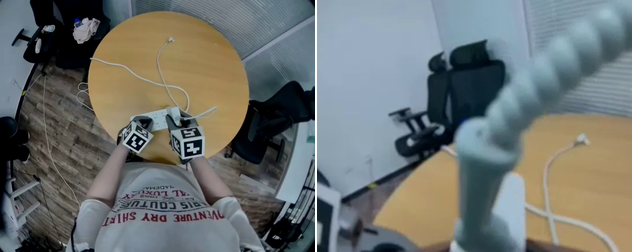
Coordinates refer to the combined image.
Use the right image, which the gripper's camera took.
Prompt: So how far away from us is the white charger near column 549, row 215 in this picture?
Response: around 25.1 centimetres

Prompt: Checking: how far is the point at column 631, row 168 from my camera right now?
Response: around 31.5 centimetres

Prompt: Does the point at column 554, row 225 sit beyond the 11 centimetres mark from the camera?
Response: yes

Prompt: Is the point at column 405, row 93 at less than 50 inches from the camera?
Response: no

